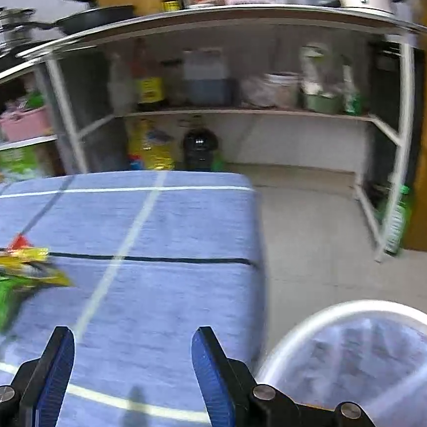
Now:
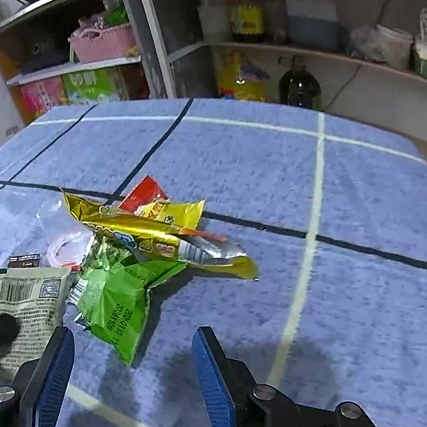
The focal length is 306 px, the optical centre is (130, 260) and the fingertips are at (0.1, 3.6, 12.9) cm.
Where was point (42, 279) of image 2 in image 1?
out of view
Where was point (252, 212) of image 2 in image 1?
[84, 249]
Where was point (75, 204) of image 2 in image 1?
out of view
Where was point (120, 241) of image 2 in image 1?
[2, 272]
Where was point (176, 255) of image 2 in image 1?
[25, 274]
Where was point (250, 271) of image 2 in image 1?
[66, 281]
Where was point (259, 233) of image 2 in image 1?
[85, 261]
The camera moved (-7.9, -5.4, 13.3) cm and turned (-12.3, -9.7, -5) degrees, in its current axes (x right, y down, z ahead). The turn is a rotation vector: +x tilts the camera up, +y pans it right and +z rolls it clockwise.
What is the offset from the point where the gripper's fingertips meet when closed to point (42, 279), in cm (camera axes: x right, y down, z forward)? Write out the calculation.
Match in image 1: out of view, so can't triangulate
Depth ≈ 20.5 cm
Right of the camera ≈ -6.1 cm
Down from the camera ≈ 1.4 cm
Offset = (right, down, depth) - fingertips = (-6.1, 1.4, 20.5) - (0.1, 3.6, 12.9) = (-6.2, -2.2, 7.6) cm
Between the fingers? no
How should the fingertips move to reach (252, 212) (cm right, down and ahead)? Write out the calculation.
Match in image 1: (84, 249)
Lens distortion: too large to triangulate
Depth ≈ 21.3 cm
Right of the camera ≈ 9.1 cm
Down from the camera ≈ -3.5 cm
Offset = (right, down, depth) - fingertips = (9.1, -3.5, 21.3) - (0.1, 3.6, 12.9) = (9.0, -7.1, 8.4) cm
Between the fingers? no
